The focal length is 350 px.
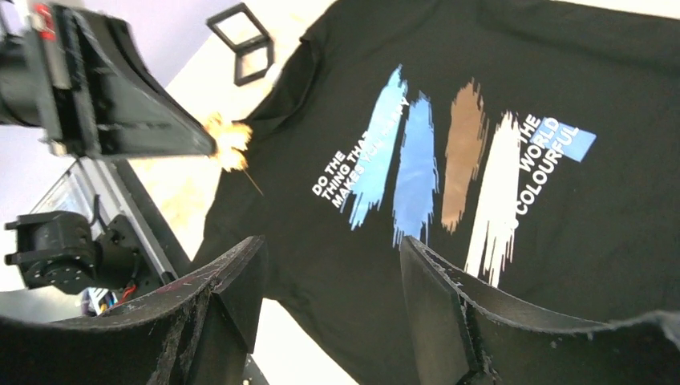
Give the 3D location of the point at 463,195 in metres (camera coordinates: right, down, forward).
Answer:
(0.132, 0.000, 0.369)

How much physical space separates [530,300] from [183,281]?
0.317 metres

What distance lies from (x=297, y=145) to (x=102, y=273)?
312mm

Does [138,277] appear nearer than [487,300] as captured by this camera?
No

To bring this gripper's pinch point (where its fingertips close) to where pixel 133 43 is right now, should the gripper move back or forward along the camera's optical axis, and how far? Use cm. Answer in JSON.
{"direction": "forward", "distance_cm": 11.7}

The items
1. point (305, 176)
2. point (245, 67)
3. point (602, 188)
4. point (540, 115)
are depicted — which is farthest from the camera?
point (245, 67)

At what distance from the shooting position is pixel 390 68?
459mm

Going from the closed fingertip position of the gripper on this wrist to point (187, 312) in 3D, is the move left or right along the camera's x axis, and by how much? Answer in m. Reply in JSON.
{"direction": "left", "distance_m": 0.028}

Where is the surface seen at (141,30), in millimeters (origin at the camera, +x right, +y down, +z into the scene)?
(-353, -291, 609)

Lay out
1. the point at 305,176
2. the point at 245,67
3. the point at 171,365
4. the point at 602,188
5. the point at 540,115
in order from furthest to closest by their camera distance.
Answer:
the point at 245,67, the point at 305,176, the point at 540,115, the point at 602,188, the point at 171,365

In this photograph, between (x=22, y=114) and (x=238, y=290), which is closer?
(x=238, y=290)

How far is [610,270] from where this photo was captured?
0.979 feet

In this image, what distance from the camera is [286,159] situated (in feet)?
1.552

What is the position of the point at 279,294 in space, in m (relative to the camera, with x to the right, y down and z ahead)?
(-0.072, 0.118, 0.409)

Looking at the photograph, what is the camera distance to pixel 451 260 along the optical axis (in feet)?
1.157

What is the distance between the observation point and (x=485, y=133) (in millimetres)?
382

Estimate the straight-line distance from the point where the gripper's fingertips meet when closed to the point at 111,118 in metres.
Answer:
0.208

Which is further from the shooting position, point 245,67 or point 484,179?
point 245,67

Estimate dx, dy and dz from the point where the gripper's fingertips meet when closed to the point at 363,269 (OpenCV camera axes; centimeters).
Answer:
(3.0, 6.2, 23.6)

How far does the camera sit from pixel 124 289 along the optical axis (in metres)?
0.492

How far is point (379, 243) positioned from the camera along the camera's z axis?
15.25 inches

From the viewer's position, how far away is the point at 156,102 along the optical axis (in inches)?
9.82

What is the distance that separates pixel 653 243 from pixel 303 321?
34.0 cm

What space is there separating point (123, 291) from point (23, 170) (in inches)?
13.71

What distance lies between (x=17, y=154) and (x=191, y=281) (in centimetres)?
73.7

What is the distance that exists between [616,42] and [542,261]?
243 mm

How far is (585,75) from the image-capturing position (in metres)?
0.360
